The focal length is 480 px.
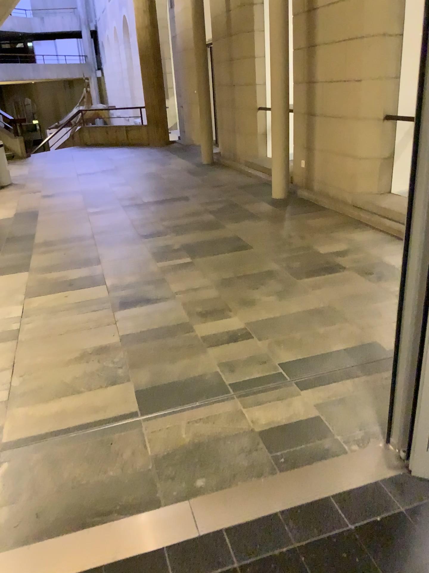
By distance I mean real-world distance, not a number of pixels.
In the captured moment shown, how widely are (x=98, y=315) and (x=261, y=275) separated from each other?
1265mm

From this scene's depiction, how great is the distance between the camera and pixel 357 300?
10.2 feet

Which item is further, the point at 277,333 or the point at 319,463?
the point at 277,333

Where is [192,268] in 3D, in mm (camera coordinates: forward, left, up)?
(3889, 175, 95)

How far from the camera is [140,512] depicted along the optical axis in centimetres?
169

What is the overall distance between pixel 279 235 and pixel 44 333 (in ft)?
8.01

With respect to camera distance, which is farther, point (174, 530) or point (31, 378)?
point (31, 378)

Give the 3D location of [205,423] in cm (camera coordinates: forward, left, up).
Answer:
(212, 4, -63)

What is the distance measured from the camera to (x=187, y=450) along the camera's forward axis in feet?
6.45

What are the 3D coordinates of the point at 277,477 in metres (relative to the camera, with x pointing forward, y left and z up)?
(1.80, -0.24, -0.74)

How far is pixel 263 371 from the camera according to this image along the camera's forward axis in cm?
246

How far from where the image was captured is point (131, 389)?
2.39m

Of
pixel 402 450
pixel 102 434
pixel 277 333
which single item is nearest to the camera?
pixel 402 450

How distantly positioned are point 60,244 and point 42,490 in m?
3.29

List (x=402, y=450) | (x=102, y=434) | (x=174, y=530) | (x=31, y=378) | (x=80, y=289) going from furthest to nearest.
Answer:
(x=80, y=289) → (x=31, y=378) → (x=102, y=434) → (x=402, y=450) → (x=174, y=530)

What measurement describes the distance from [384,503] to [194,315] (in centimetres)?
171

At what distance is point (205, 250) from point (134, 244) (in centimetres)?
76

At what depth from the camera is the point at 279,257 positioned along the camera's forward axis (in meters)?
4.01

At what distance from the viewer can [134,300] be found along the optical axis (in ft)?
11.2

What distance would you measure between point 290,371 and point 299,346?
25 centimetres

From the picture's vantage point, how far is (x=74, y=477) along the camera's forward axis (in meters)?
1.87

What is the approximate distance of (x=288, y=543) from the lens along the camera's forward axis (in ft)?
5.04

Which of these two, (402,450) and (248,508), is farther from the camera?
(402,450)
